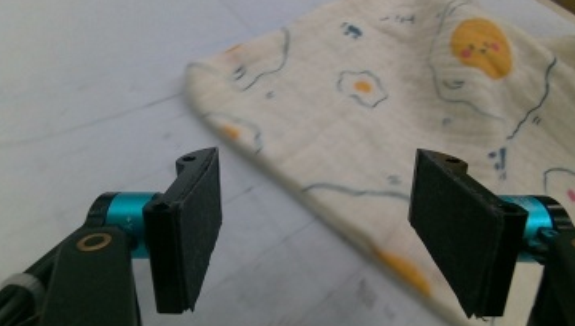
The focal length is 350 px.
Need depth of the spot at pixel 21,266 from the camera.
0.100 metres
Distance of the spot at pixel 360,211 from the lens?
0.143 metres
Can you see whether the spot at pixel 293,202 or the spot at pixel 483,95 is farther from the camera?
the spot at pixel 483,95
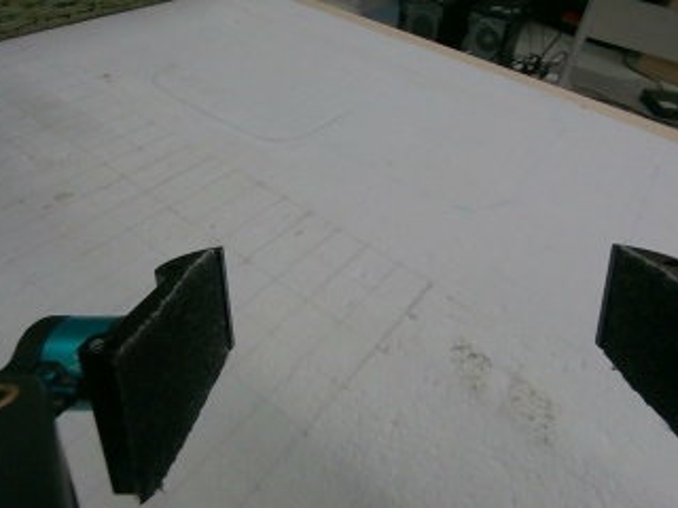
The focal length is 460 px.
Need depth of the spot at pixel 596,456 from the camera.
0.167 metres
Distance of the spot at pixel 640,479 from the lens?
0.162 metres
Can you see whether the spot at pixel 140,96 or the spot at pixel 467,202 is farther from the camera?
the spot at pixel 140,96
